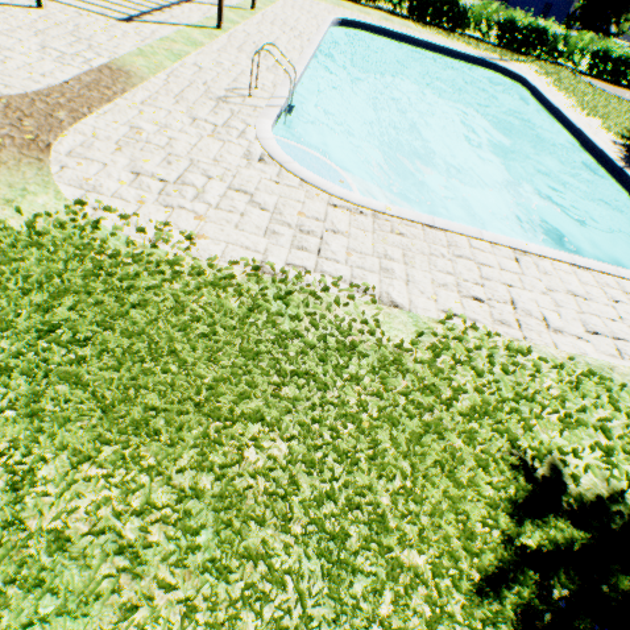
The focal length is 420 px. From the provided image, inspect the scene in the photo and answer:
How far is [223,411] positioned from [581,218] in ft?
47.8

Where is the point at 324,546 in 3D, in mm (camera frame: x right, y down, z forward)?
(68, 1596, 2820)

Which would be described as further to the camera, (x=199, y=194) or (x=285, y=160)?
(x=285, y=160)

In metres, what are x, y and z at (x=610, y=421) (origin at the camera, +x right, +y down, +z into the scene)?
(3.20, 1.15, 4.45)

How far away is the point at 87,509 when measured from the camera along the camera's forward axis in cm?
269

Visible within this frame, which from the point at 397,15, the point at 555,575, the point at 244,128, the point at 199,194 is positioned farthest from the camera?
the point at 397,15

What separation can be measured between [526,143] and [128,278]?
20.1 metres

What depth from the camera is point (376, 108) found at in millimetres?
21829

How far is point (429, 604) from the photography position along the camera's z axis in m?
2.74

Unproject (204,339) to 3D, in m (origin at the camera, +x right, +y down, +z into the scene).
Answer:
(-1.04, 0.24, 3.99)

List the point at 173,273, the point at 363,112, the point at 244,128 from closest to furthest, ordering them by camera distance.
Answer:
the point at 173,273 → the point at 244,128 → the point at 363,112

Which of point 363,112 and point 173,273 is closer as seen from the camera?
point 173,273

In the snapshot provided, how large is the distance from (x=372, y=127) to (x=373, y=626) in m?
19.2

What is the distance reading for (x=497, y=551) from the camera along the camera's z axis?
10.1 ft

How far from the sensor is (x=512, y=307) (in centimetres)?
571

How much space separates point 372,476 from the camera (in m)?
3.30

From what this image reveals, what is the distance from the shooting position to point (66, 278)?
4.22m

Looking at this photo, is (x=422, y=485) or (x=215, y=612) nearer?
(x=215, y=612)

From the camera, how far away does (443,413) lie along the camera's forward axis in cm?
399

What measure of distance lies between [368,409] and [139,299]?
97.6 inches

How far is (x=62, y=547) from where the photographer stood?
2527mm

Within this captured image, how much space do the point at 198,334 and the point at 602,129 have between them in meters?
18.6

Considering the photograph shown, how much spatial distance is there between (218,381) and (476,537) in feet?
8.04
